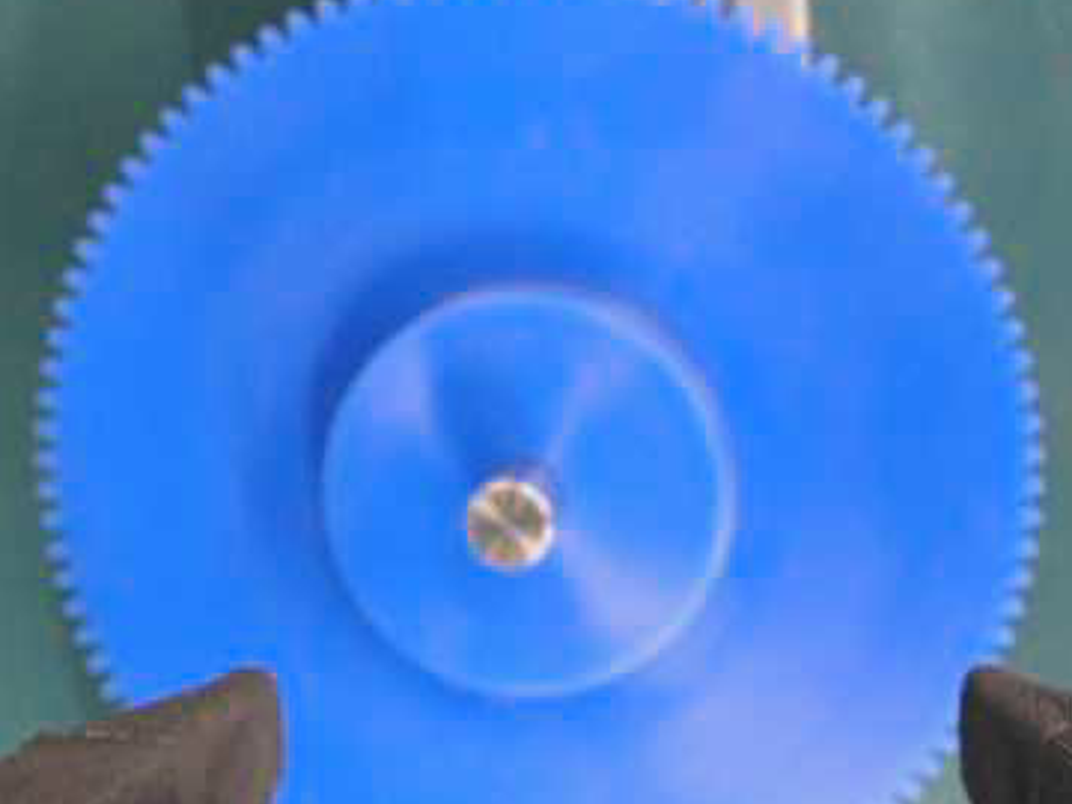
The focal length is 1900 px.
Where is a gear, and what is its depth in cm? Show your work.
Position in the image: (737, 361)
Edges: (45, 516), (1030, 382)
Size in the image = sqrt((1030 - 45)**2 + (516 - 382)**2) = 994 px
Physical size ~ 15.2 cm
Distance from the camera = focal length * physical size / size in the image = 1900 * 15.2 / 994 = 29.1 cm
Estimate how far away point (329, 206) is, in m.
0.280
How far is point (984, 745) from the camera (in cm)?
15.5
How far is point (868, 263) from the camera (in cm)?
27.8
